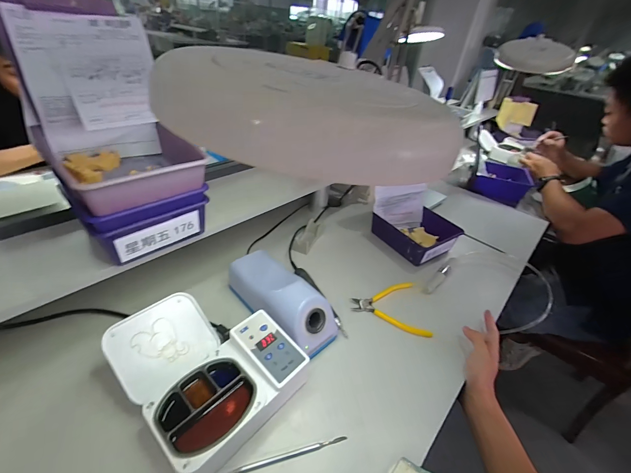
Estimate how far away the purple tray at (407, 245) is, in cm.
74.7
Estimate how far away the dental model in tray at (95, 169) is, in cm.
42.8
